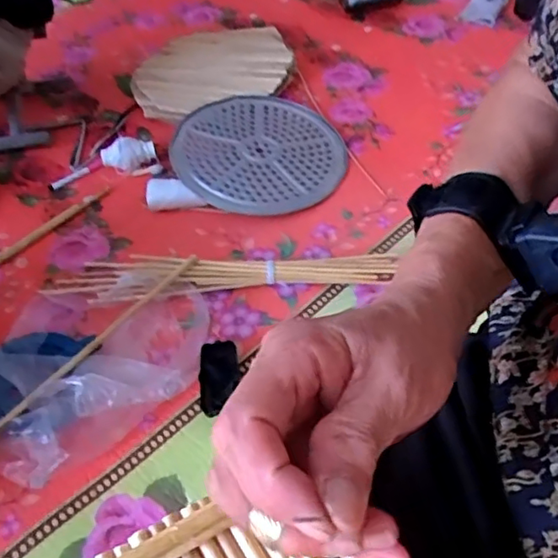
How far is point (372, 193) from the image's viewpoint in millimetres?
1067

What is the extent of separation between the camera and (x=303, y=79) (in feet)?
4.375

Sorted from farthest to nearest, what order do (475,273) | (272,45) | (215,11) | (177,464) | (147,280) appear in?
(215,11) > (272,45) > (147,280) > (177,464) > (475,273)

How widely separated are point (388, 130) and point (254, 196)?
34.3 cm

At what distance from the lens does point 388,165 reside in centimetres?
117.2

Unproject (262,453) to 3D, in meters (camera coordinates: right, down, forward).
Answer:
(-0.005, 0.055, 0.186)

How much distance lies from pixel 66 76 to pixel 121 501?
3.260 ft

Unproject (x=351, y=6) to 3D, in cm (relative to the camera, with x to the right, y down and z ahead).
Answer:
(19.0, -72.1, 156.6)

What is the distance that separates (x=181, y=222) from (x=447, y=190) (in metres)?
0.752

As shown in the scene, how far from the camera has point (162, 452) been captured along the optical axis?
75.0cm

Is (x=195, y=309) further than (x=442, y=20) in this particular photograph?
No

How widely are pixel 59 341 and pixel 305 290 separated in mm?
365

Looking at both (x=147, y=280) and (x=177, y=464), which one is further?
(x=147, y=280)

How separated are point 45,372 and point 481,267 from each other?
663 millimetres

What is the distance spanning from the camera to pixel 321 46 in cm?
145.5

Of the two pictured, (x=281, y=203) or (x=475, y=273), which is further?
(x=281, y=203)

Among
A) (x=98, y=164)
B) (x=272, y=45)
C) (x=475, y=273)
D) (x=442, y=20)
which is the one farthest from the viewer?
(x=442, y=20)

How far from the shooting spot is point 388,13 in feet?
5.225

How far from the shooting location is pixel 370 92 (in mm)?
1309

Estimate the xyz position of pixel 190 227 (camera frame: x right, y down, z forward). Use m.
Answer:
(-0.152, -0.089, 1.016)

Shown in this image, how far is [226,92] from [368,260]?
527 mm

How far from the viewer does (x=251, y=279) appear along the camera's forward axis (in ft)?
2.955

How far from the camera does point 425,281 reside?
10.80 inches
